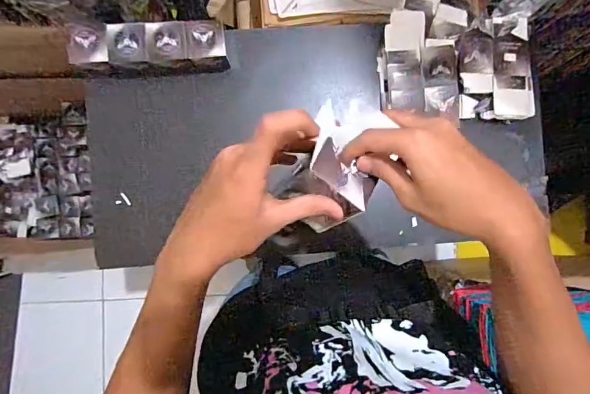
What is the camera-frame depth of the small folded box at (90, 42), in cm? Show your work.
Edge pixels: (87, 24), (87, 66)
Actual size parallel to the image plane ≈ 6.4 cm
Apparent size = 66 − 24 = 42 px
Focal length ≈ 420 px
Distance = focal length × actual size ÷ apparent size = 420 × 6.4 ÷ 42 = 64.0 cm
